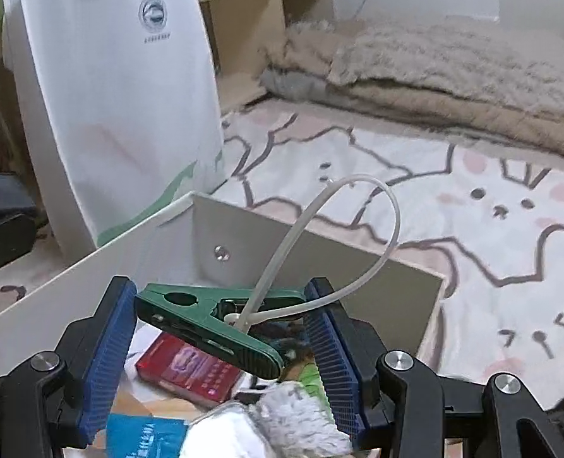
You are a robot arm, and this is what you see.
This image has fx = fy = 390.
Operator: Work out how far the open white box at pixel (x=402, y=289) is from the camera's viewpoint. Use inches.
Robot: 12.3 in
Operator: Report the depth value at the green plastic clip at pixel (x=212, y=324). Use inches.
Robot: 4.0 in
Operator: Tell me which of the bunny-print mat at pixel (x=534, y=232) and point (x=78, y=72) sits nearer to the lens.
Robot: point (x=78, y=72)
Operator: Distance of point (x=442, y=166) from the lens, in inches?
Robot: 24.5 in
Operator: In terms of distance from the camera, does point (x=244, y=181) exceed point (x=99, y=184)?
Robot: yes
